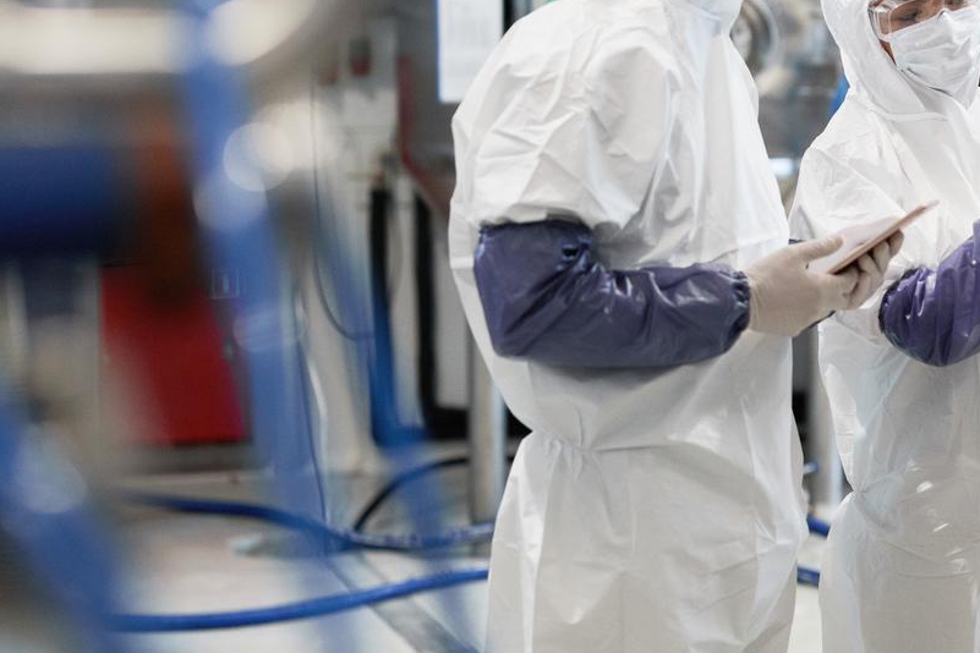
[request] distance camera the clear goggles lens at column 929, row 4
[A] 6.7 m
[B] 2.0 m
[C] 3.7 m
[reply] C
